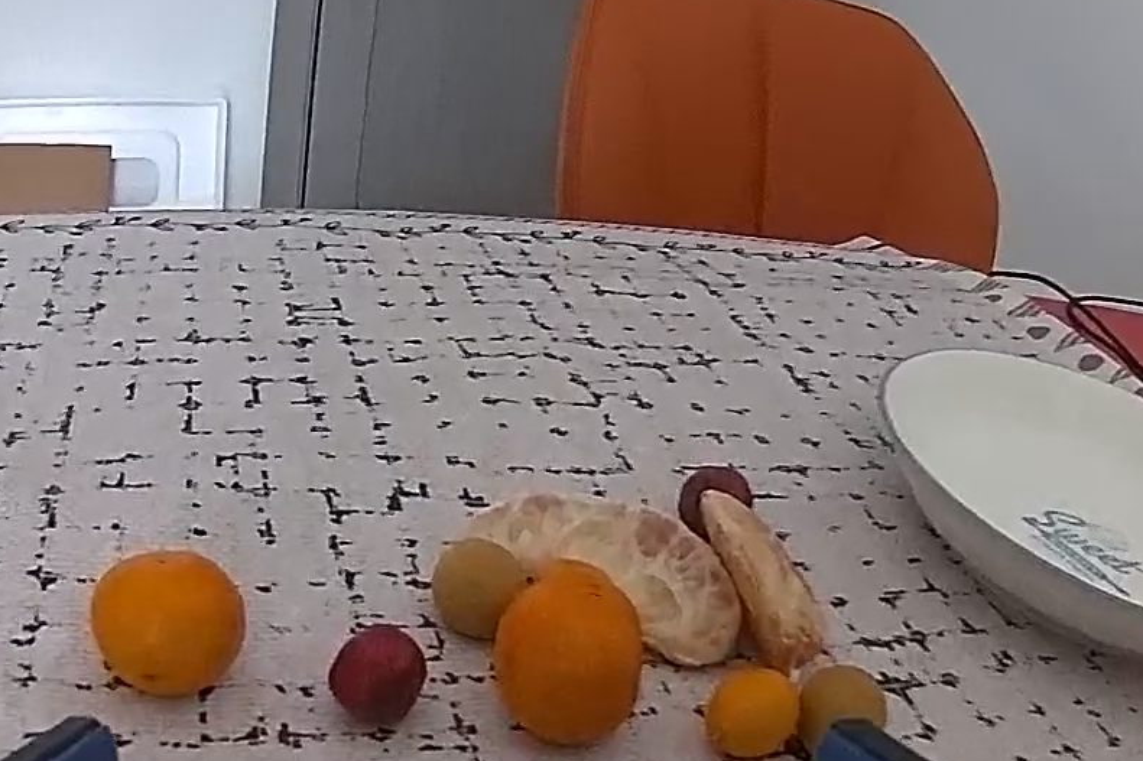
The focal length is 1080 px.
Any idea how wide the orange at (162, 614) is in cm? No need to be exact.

4

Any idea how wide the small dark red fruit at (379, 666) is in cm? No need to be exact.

2

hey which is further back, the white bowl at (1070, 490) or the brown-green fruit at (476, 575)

white bowl

